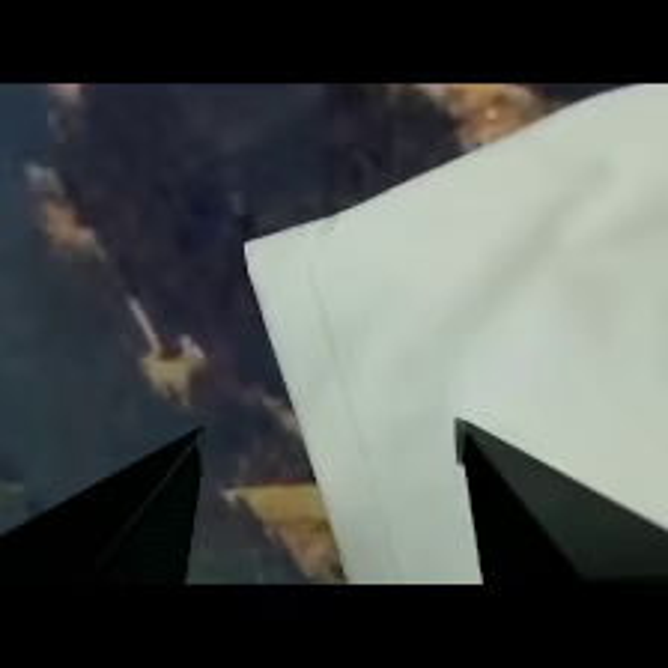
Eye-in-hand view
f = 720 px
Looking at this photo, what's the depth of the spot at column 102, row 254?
27.1 cm

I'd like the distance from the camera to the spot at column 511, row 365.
26.5 cm

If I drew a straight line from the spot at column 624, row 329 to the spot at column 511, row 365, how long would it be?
4.1 cm

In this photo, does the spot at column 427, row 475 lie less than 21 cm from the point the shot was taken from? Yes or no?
No

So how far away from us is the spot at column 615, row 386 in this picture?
26.2 cm

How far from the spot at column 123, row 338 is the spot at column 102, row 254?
3.4 cm

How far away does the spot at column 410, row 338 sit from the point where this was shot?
26.6 cm

